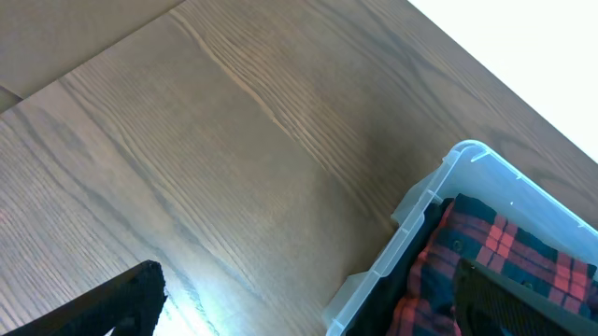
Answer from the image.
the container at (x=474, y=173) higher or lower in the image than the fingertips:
Higher.
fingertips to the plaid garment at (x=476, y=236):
324 millimeters.
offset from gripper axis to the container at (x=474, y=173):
208 millimeters to the right / 93 millimeters down.
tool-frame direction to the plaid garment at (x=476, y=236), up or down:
Down.
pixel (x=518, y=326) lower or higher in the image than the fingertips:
Lower.
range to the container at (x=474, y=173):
363 millimeters.
